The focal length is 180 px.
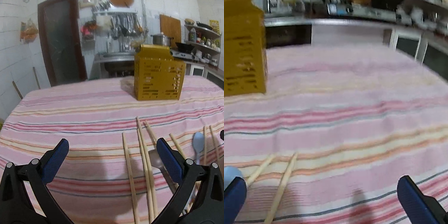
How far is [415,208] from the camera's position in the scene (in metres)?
0.081

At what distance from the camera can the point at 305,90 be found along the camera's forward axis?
0.287 meters

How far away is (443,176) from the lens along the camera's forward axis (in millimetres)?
174

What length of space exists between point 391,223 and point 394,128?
0.409 feet

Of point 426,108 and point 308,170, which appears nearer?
point 308,170

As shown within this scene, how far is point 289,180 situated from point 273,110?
112 millimetres

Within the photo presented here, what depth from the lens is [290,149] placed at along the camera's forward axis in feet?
0.626

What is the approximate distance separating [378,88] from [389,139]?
12.4cm

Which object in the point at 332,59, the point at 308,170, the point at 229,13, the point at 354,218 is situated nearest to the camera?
the point at 354,218

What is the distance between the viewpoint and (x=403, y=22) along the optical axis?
1.230m

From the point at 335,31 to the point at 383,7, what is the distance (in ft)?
1.712

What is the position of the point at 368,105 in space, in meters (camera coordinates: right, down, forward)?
(0.049, -0.011, 0.271)

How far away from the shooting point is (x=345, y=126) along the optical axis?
228 millimetres

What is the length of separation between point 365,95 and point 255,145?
18.3 cm

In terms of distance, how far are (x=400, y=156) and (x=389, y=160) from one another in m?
0.015

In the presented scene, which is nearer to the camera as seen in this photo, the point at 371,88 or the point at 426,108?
the point at 426,108

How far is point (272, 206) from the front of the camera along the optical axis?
136 mm

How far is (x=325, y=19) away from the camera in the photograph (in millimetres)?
966

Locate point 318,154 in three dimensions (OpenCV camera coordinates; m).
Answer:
(-0.018, 0.045, 0.189)

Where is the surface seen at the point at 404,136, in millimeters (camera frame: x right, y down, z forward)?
(87, 30, 219)

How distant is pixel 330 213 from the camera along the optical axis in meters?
0.138

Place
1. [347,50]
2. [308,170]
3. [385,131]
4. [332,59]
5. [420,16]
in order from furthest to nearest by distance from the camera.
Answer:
[420,16], [347,50], [332,59], [385,131], [308,170]

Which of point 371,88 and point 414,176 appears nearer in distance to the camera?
point 414,176
